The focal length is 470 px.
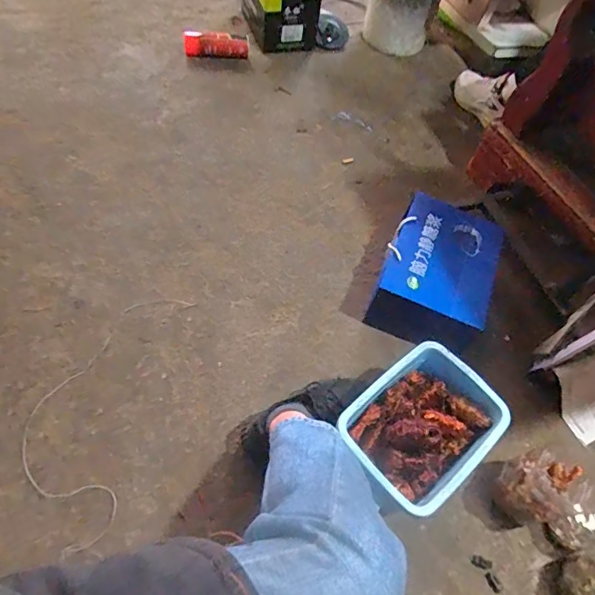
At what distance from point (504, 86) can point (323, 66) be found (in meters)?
0.602

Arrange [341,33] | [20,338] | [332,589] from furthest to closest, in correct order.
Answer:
[341,33] → [20,338] → [332,589]

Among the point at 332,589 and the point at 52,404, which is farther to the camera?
the point at 52,404

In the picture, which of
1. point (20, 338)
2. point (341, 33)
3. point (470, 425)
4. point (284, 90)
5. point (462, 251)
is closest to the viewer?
point (470, 425)

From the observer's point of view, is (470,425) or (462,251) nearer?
(470,425)

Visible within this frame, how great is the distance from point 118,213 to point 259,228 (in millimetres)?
340

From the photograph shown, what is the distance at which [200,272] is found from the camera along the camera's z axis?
42.48 inches

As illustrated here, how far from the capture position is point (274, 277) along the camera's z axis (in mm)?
1107

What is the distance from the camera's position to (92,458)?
2.713 feet

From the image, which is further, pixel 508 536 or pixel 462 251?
pixel 462 251

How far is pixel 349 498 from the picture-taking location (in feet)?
1.640

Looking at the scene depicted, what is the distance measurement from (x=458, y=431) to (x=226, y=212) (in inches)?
29.30

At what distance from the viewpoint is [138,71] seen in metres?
1.517

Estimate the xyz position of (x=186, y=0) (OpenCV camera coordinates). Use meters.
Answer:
(-0.420, -1.127, 1.780)

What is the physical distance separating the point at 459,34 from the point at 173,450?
5.906 ft

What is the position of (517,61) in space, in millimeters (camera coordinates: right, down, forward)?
(745, -798, 1588)

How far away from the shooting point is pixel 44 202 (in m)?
1.082

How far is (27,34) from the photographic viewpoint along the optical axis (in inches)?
56.98

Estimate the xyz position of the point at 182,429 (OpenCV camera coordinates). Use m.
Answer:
(-0.216, 0.247, 0.880)

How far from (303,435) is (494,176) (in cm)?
97.5

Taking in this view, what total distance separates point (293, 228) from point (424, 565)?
78.1cm

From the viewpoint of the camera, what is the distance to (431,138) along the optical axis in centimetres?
144.3

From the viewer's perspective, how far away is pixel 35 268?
101.0cm
